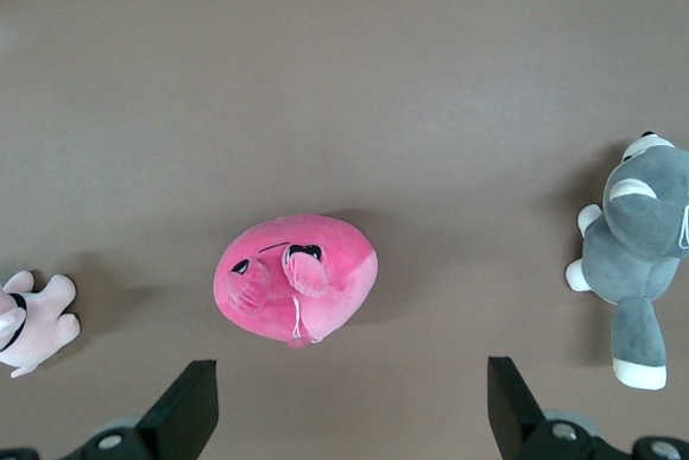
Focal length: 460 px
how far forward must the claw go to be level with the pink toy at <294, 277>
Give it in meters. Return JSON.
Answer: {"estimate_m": 0.260}
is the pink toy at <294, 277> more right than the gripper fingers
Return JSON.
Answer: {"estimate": false}
